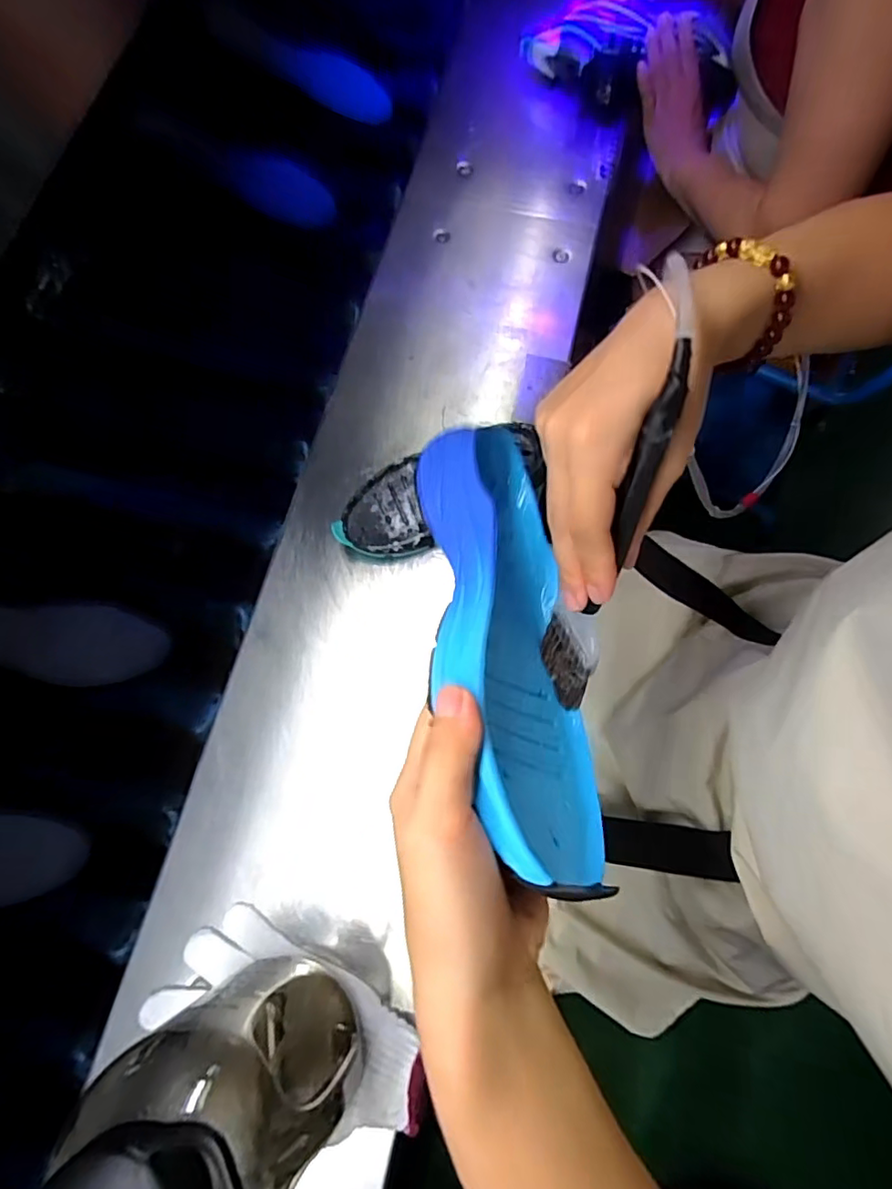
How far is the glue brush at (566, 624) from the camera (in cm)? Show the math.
Edge pixels: (684, 260), (563, 708)
Physical span across the view ≈ 21.0 cm
Span in pixels = √((684 − 563)² + (708 − 260)²) = 464 px
Focal length ≈ 570 px
Depth = focal length × physical span / span in pixels = 570 × 21.0 / 464 = 25.8 cm
